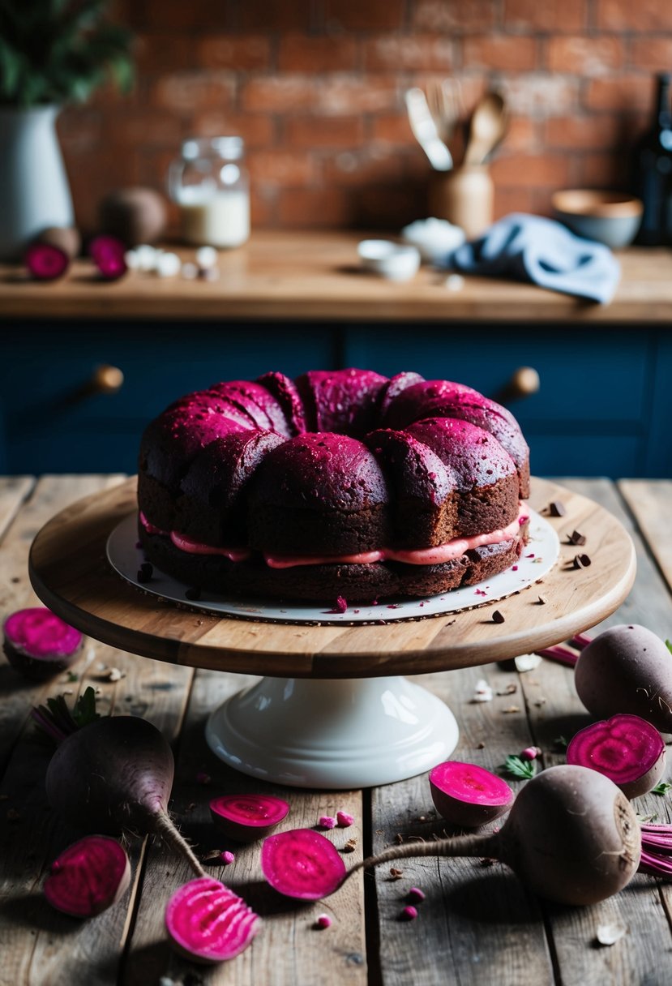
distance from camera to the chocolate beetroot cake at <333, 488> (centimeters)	112.5
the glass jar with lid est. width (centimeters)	9.2
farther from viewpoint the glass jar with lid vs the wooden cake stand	glass jar with lid
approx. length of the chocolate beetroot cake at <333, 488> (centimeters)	25.6
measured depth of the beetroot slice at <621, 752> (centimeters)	112.9
